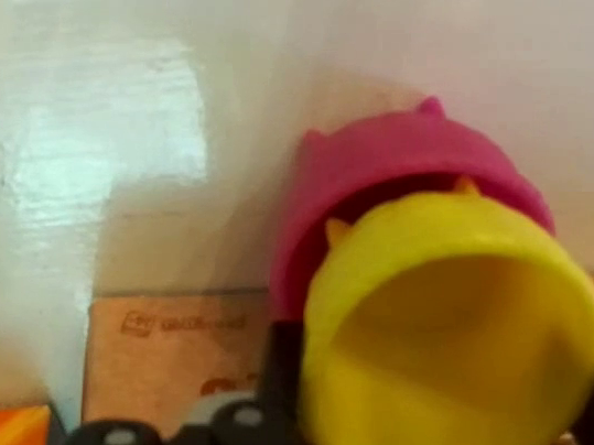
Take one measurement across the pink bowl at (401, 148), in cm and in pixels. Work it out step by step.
Physical span ≈ 4.9 cm
Edge pixels: (277, 235), (507, 156)
Span in pixels = sqrt((507 - 277)^2 + (235 - 156)^2) = 243 px
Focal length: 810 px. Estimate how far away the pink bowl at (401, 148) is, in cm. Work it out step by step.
Depth = focal length * physical span / span in pixels = 810 * 4.9 / 243 = 16.3 cm
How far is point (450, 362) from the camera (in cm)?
17.4
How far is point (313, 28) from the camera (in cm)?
16.4
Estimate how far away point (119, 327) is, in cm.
20.1
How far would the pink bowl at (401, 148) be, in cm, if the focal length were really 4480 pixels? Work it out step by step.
Depth = focal length * physical span / span in pixels = 4480 * 4.9 / 243 = 90.3 cm
